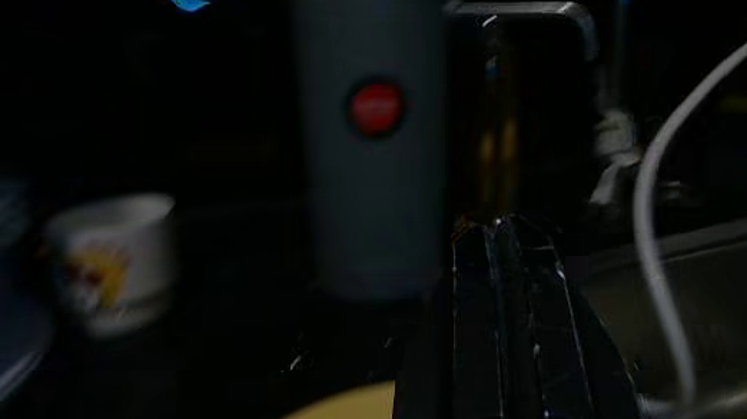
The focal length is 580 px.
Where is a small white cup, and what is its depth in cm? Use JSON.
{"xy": [108, 259], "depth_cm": 39.8}
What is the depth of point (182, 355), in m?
0.40
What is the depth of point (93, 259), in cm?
39.4
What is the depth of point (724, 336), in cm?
65.6
